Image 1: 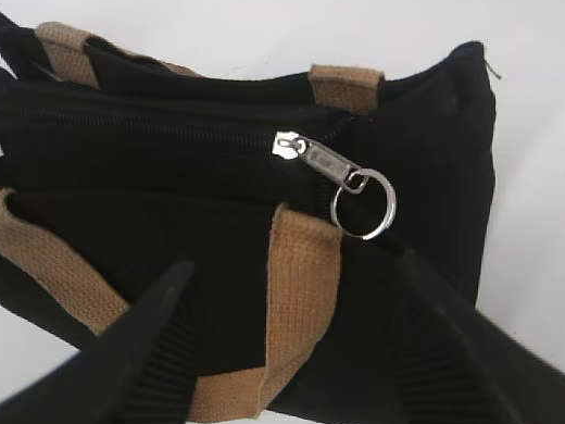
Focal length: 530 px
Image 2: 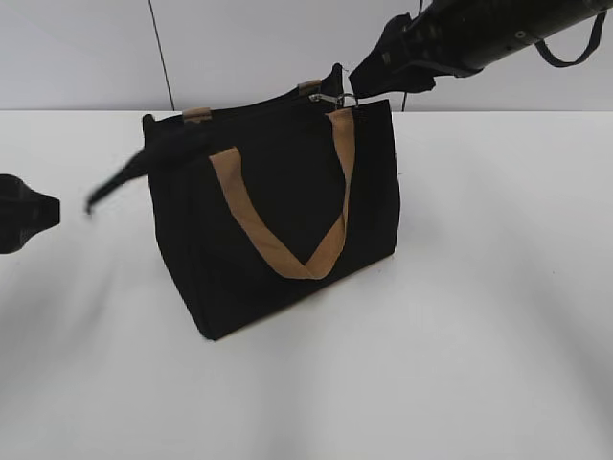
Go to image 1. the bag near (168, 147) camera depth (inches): 6.7
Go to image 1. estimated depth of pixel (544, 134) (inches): 12.9
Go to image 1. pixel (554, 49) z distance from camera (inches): 13.7
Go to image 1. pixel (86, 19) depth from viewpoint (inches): 17.8
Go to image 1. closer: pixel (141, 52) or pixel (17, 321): pixel (17, 321)
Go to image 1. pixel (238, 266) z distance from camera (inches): 7.2
